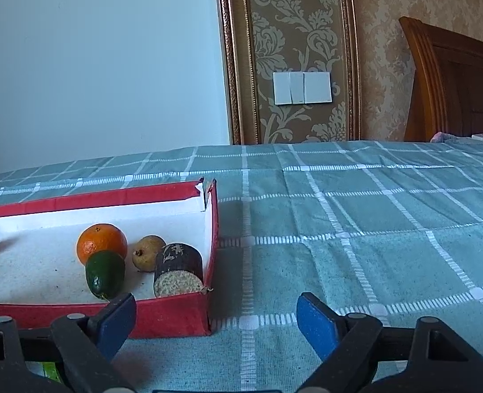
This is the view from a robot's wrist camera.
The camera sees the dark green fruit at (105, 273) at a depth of 224 mm.
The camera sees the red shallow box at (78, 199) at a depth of 347 mm.
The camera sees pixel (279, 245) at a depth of 293 mm.
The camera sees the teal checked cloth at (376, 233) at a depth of 302 mm.
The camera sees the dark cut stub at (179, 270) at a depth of 208 mm.
